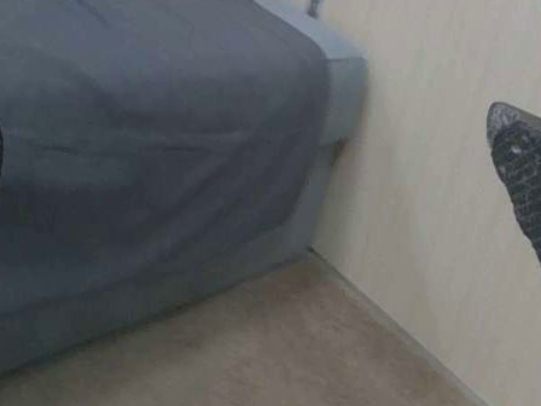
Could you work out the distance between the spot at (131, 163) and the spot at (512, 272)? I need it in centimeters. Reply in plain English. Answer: Between the spot at (131, 163) and the spot at (512, 272), the distance is 51.0 centimeters.
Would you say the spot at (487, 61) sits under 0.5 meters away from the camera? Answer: No.
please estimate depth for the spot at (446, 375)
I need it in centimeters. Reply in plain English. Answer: The depth of the spot at (446, 375) is 91.2 centimeters.
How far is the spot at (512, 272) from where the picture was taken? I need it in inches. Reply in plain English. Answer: Along the camera's viewing axis, the spot at (512, 272) is 32.1 inches out.
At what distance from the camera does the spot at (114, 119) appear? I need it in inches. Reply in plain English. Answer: The spot at (114, 119) sits 23.1 inches from the camera.
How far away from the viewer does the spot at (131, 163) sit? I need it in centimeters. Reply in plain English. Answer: Relative to the camera, the spot at (131, 163) sits at a depth of 62.3 centimeters.
